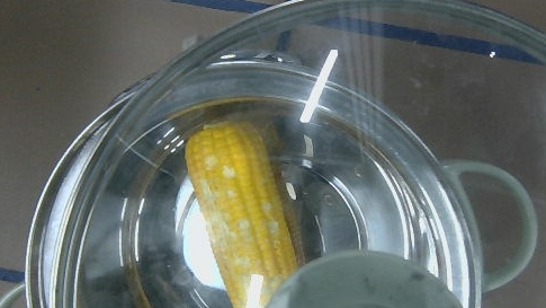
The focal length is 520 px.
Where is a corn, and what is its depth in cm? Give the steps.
Pixel: (226, 157)
Opposite edges: (208, 229), (282, 206)
Span in pixels = √((282 - 208)² + (229 - 206)²) = 77 px
Actual span ≈ 4.6 cm
Distance = focal length × actual span / span in pixels = 520 × 4.6 / 77 = 31.1 cm
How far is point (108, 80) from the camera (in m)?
0.40
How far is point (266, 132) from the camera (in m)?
0.29
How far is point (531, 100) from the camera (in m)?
0.40
